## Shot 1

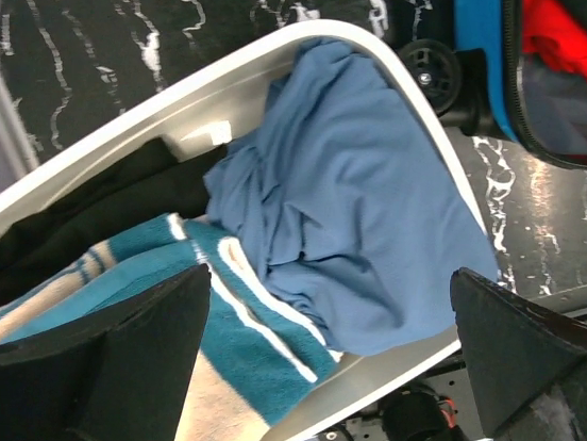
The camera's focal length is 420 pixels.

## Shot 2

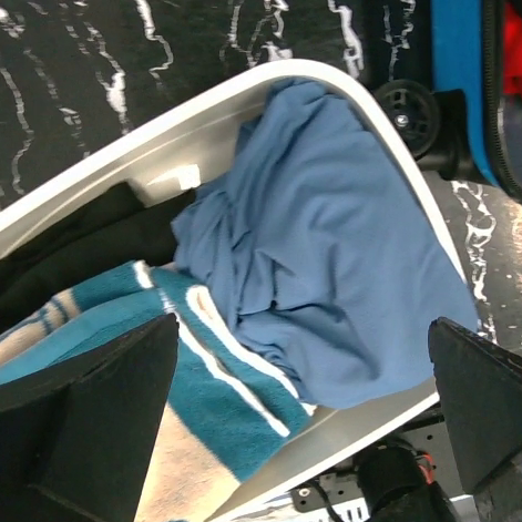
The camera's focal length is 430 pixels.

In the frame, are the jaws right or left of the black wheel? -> left
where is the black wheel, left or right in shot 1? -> right
